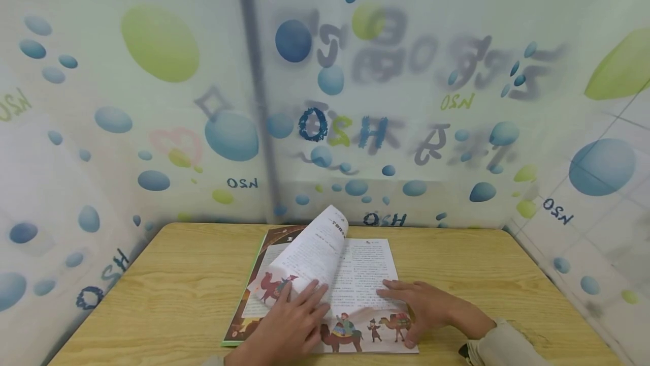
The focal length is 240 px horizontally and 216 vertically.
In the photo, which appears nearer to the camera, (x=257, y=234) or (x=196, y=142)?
(x=196, y=142)

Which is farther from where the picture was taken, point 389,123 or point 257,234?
point 257,234

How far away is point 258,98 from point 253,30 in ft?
0.414

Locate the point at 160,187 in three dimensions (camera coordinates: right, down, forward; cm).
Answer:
(-43.5, 1.3, 61.8)

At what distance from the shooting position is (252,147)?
55.4 centimetres

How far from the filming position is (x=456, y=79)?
468 millimetres

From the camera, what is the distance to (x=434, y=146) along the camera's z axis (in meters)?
0.554

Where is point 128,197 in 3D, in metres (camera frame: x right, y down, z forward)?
(-0.487, 0.041, 0.581)

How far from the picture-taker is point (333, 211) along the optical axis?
61.4cm

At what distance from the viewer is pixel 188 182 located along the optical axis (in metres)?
0.625

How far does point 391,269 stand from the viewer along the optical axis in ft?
1.888

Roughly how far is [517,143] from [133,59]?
0.802 metres

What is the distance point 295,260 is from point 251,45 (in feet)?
1.528

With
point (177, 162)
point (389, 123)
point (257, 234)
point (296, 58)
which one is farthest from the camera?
point (257, 234)

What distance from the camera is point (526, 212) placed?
644 mm

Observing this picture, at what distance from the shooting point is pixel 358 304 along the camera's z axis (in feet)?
1.641

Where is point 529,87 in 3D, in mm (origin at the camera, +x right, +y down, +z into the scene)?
(400, -211, 484)

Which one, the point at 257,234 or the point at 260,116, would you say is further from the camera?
the point at 257,234

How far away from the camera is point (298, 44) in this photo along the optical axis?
1.434 feet

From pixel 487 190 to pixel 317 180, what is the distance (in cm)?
43.3

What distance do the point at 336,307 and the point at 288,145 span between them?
400 mm

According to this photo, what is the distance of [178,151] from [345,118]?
39.4 centimetres

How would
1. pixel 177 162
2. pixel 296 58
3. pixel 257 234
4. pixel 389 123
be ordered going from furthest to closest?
pixel 257 234 > pixel 177 162 > pixel 389 123 > pixel 296 58
